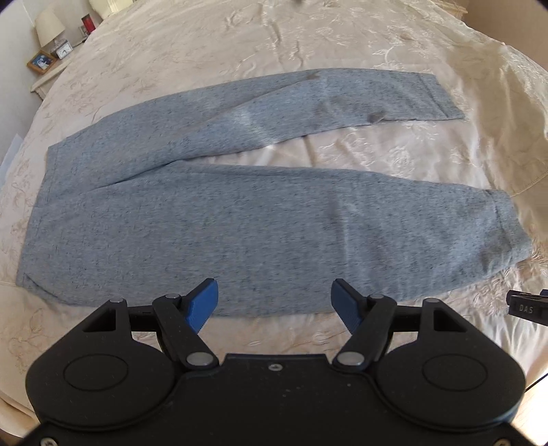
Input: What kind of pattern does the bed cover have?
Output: It has a tone-on-tone floral or leafy pattern.
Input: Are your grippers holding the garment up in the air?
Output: No, the garment is lying spread out on the bed.
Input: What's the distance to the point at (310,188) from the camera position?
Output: About 0.323 m
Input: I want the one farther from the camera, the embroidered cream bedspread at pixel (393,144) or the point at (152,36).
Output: The point at (152,36)
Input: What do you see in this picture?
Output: A long-sleeved blue-grey garment is spread out on a bed with a cream patterned cover, with two black gripper devices in the foreground and a small lamp on a bedside table in the top left corner.
